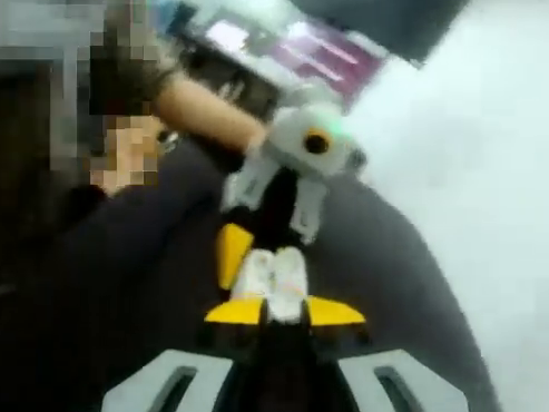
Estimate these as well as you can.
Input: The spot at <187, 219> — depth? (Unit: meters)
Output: The camera is 0.194 meters from the spot at <187, 219>.
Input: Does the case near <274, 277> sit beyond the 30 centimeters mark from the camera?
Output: No.
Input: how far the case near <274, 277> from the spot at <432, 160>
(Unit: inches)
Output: About 36.5 inches apart.
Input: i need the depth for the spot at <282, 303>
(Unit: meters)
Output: Estimated at 0.138 meters.
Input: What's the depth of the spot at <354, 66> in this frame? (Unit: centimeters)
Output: That's 60.9 centimeters.
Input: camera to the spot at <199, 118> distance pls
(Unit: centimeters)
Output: Close to 30.3 centimeters.
